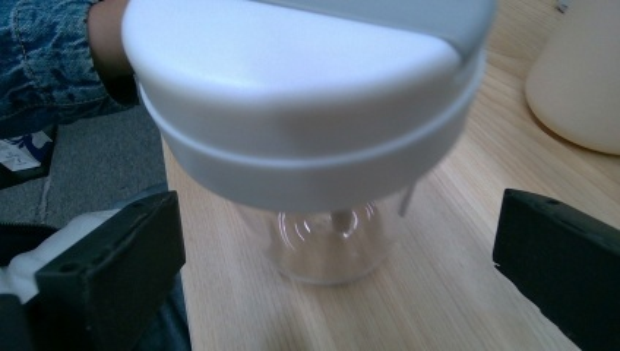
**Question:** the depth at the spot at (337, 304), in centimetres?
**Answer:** 14 centimetres

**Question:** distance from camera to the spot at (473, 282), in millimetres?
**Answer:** 140 millimetres

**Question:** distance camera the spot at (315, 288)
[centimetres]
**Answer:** 14 centimetres

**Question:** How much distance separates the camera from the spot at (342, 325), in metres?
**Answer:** 0.13 metres

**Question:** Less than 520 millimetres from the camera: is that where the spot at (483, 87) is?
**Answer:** Yes

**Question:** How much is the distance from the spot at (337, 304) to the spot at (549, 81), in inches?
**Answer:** 7 inches

